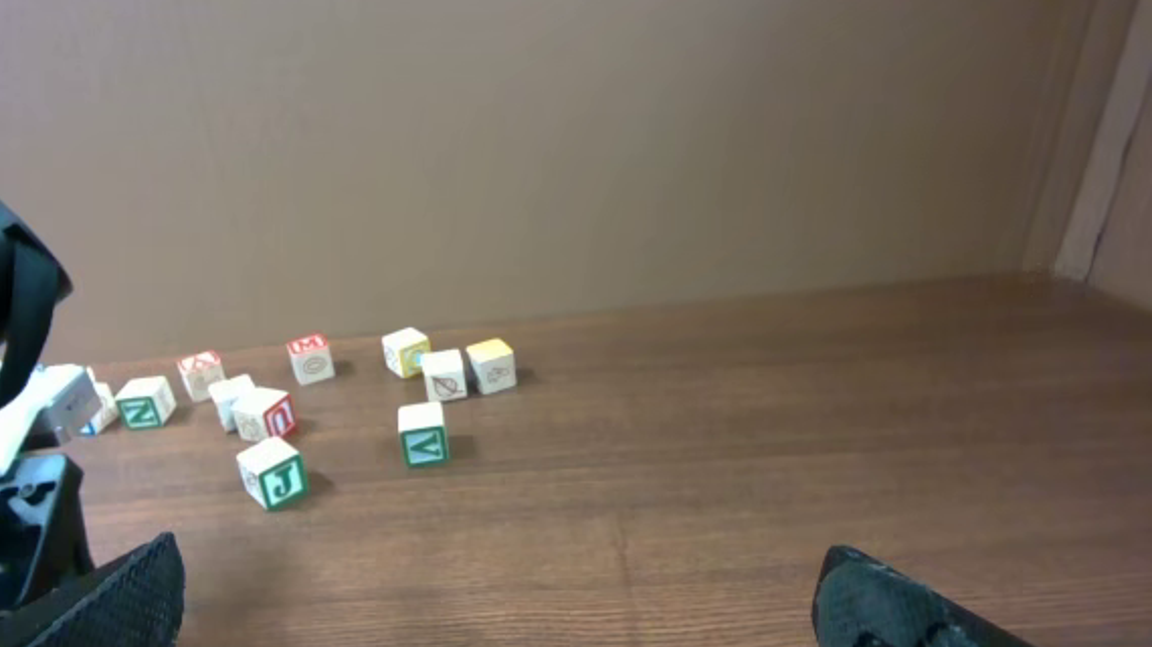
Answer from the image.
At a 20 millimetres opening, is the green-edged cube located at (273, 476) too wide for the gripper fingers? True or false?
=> true
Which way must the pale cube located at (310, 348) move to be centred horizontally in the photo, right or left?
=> right
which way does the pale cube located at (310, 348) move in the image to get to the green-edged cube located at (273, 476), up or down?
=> down
